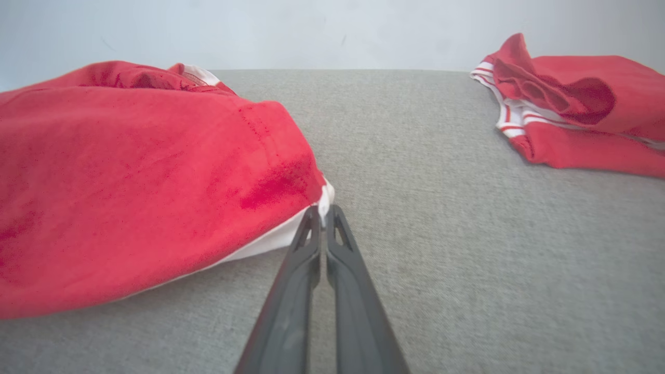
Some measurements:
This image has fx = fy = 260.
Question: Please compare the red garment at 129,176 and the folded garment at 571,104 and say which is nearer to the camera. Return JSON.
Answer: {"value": "red garment"}

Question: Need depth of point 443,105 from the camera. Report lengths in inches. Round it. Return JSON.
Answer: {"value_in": 10}

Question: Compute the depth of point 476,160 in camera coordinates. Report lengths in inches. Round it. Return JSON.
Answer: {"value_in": 7}

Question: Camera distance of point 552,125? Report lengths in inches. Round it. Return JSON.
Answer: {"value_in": 7}

